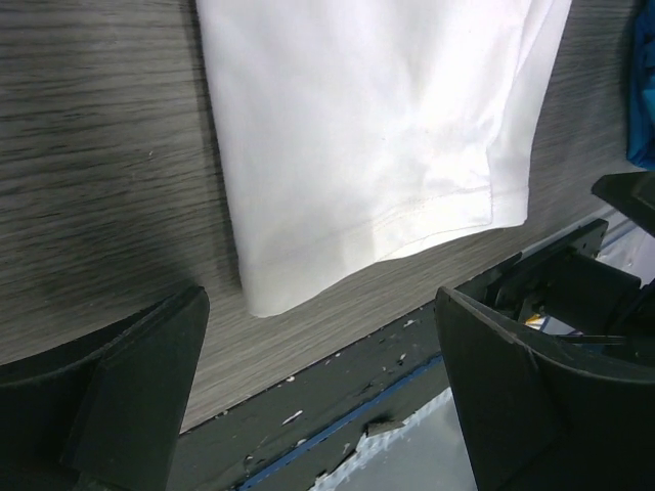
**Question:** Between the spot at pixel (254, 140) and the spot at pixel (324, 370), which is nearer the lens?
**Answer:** The spot at pixel (254, 140), it seems.

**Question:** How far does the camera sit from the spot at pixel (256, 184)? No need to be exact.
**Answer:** Roughly 14 centimetres.

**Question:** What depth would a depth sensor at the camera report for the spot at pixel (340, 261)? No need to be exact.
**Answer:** Close to 17 centimetres.

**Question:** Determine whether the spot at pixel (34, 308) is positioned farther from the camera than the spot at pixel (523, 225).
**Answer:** no

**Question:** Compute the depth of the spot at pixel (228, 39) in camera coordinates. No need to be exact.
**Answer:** It's roughly 12 centimetres from the lens.

